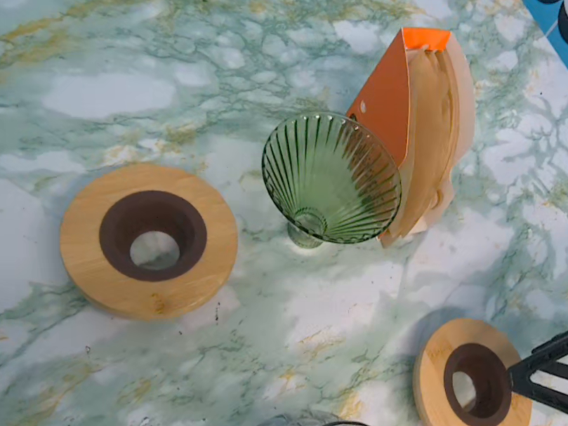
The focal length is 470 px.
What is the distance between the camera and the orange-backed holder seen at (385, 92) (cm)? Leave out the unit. 36.2
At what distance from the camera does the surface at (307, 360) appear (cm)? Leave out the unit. 33.8
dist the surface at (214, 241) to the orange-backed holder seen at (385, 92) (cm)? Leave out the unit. 16.4
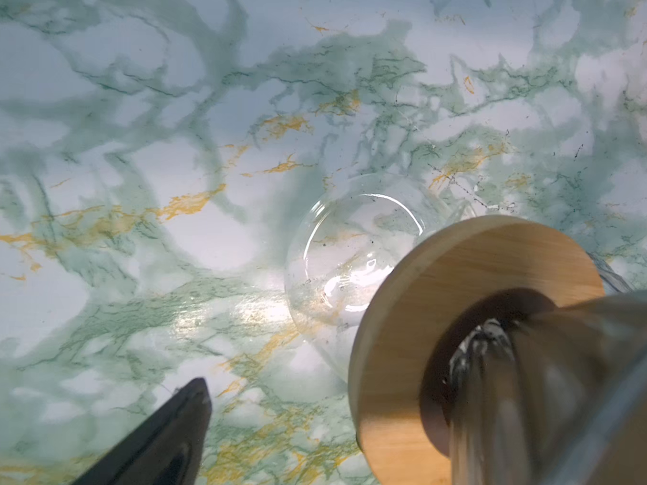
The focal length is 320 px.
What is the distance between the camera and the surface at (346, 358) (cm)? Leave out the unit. 23.7
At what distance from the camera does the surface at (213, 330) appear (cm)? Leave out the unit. 21.3
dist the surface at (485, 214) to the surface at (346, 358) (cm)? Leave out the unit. 14.3
